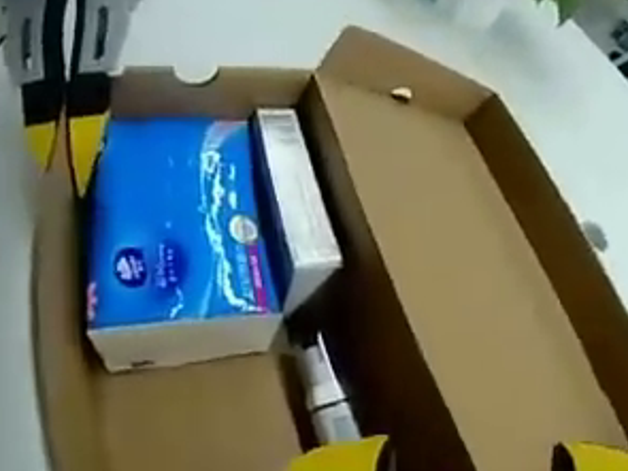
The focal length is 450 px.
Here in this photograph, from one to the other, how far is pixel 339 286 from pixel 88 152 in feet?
0.52

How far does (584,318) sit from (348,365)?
16.3 centimetres

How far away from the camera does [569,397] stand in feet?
0.70

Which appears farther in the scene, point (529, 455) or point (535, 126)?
point (535, 126)

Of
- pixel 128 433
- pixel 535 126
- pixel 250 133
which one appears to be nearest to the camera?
pixel 128 433

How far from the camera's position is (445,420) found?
0.17 meters

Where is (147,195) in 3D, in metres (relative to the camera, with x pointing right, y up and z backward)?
(-0.090, 0.021, -0.226)

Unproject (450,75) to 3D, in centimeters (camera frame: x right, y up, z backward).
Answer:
(9.5, 12.0, -30.6)

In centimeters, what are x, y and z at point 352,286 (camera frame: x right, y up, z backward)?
(1.9, -2.6, -22.7)

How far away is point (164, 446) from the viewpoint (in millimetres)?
209

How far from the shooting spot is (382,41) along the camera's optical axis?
26.8 centimetres

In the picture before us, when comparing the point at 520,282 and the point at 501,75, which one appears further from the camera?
the point at 501,75

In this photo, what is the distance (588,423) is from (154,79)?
0.32 meters

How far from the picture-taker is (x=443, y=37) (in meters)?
0.57

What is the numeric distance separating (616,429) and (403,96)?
0.27 metres

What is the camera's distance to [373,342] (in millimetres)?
212

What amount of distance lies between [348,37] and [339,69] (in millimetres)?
23

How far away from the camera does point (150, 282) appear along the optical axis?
0.655 ft

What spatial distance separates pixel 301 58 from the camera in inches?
17.16

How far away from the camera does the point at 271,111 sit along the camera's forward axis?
0.28 meters

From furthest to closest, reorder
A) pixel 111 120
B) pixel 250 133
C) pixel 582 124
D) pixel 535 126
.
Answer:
pixel 582 124
pixel 535 126
pixel 250 133
pixel 111 120

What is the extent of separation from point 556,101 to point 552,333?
485mm
